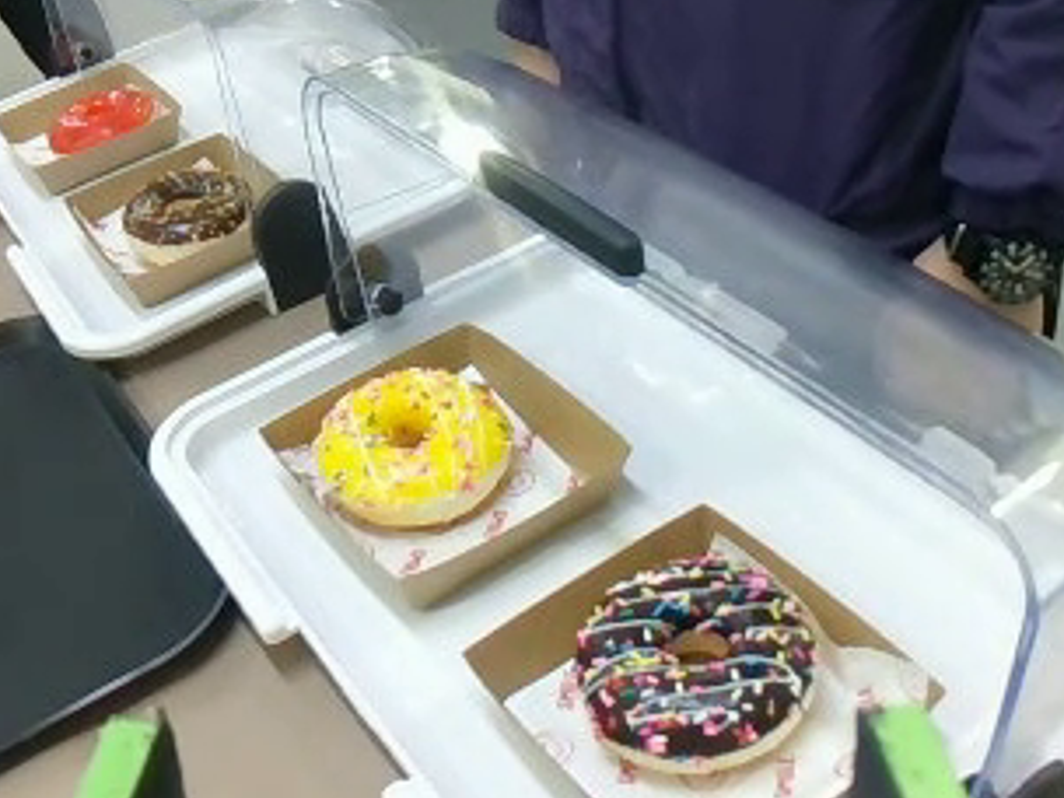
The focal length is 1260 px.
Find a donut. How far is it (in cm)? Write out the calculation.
Location: (694, 656)
Edge pixels: (587, 699), (812, 634)
Span in pixels = sqrt((812 - 587)^2 + (699 - 634)^2) = 234 px
True span ≈ 8.9 cm
Depth = focal length * true span / span in pixels = 1260 * 8.9 / 234 = 47.9 cm
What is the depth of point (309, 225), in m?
0.737
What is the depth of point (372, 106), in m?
0.545
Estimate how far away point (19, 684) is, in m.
0.551
